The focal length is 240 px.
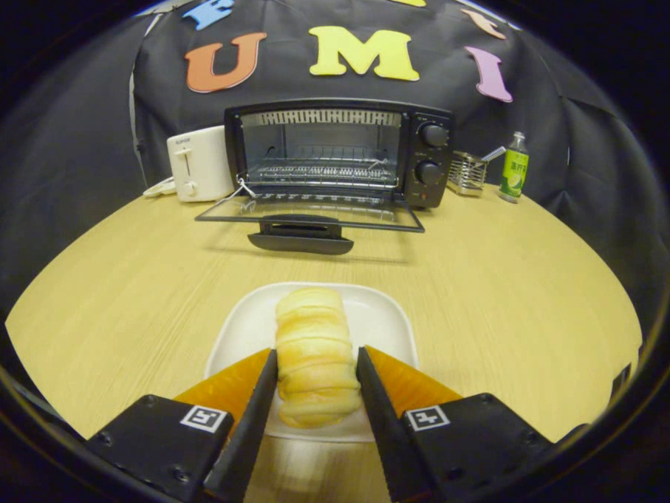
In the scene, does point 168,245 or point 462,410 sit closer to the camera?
point 462,410

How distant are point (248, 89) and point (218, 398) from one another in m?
0.84

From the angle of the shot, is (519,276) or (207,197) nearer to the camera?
(519,276)

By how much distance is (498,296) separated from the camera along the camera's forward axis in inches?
7.78

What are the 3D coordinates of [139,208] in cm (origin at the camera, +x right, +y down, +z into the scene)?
(-44.3, -12.1, 41.2)

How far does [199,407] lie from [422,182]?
348 mm

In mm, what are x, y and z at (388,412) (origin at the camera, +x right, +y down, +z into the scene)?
(22, 70, 72)

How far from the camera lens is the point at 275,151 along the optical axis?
0.43 meters

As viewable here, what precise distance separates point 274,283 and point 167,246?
197 mm

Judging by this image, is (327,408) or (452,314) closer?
(327,408)

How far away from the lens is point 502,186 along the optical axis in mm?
453

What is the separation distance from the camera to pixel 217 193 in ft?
1.23

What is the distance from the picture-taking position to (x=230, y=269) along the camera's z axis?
0.752 ft

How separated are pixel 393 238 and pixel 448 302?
0.12 metres

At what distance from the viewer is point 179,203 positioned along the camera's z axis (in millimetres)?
407

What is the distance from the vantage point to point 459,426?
0.165 ft

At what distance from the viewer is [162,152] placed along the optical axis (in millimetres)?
653

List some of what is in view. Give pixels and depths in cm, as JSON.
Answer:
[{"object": "bench", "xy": [490, 285], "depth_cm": 21.1}]
